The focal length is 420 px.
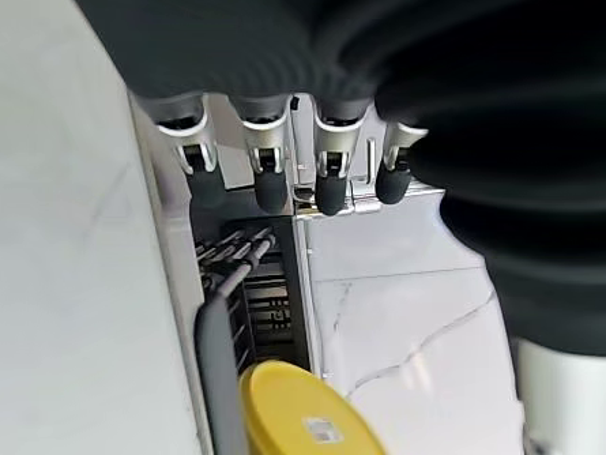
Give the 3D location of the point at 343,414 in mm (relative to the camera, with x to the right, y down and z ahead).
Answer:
(40, 184, 396)

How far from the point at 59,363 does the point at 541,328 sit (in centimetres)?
10.6

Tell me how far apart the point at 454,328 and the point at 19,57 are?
0.646m

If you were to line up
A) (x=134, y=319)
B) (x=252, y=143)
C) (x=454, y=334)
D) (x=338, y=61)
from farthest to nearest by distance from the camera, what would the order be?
(x=454, y=334) → (x=252, y=143) → (x=134, y=319) → (x=338, y=61)

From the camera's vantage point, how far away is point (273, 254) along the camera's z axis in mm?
490

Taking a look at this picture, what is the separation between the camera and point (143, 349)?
4.98 inches

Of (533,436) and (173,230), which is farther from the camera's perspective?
(173,230)

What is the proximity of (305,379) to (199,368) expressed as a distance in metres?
0.273

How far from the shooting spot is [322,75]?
0.262 ft

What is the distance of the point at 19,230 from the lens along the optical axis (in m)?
0.097

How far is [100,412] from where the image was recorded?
0.112m

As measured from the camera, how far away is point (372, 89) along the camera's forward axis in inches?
2.94

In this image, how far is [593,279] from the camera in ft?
0.195

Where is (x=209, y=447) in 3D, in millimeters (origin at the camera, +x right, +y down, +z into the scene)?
(-35, 83, 153)

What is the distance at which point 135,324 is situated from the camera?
0.407 feet

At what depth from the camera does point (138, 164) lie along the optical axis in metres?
0.129

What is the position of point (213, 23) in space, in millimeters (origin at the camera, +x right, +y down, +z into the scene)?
(-14, -32, 74)

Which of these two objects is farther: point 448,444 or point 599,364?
point 448,444

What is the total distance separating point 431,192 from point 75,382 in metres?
0.561

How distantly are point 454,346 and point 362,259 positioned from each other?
206mm

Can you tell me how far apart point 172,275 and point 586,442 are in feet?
0.398

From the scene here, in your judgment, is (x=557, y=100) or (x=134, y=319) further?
(x=134, y=319)

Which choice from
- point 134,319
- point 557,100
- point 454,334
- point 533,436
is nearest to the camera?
point 557,100
